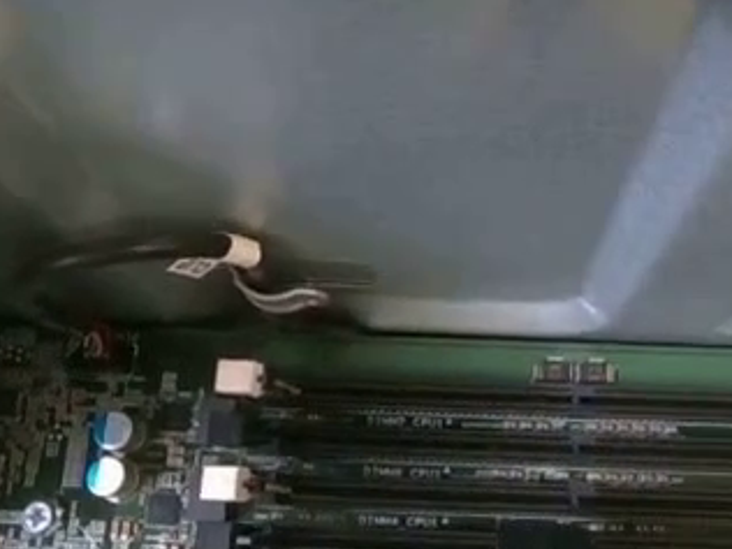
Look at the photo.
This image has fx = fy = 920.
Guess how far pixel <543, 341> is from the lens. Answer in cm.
19.3 cm
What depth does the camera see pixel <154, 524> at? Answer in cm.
19.1 cm
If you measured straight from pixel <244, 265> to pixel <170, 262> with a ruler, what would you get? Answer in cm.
1.2 cm
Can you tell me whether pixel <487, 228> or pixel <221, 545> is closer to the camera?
pixel <487, 228>
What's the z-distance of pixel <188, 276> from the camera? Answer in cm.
17.0 cm
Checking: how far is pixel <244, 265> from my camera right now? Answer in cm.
16.0 cm
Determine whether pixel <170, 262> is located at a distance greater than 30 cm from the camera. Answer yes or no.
no
